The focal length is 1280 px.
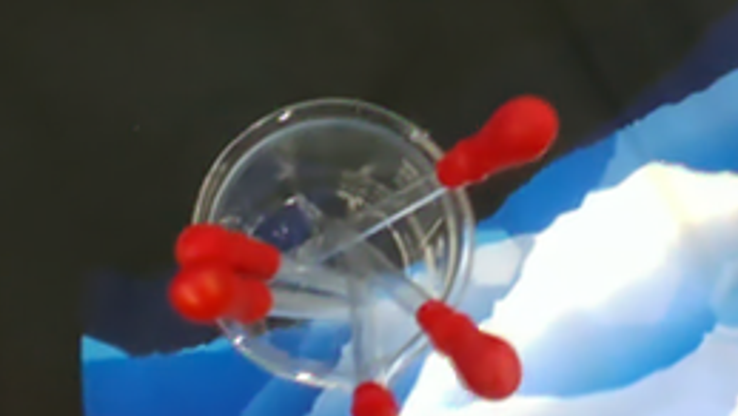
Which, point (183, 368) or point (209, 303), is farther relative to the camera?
point (183, 368)

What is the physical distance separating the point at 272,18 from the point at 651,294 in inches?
6.03

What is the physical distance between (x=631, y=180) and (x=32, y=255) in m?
0.20

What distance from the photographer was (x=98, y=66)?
419 millimetres

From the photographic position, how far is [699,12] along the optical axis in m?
0.43

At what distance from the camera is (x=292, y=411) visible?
407mm

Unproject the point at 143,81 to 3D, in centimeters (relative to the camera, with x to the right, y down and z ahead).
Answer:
(-7.4, -4.2, 41.9)

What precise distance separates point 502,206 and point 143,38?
0.428 feet

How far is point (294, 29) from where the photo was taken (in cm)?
42.5

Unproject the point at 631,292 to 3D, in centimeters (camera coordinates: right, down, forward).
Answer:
(8.4, 2.7, 41.8)

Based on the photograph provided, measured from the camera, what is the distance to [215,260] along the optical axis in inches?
12.01

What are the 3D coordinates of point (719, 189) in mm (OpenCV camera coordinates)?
(115, -6, 426)

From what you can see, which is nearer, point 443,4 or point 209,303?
point 209,303

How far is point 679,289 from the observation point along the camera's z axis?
420 mm

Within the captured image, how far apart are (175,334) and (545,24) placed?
15.9cm

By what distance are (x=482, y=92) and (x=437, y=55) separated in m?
0.02

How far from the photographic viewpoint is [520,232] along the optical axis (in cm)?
42.0

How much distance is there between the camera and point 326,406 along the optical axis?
0.41m

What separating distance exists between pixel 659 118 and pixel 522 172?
0.05 metres

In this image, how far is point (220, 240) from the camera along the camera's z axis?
1.007 feet
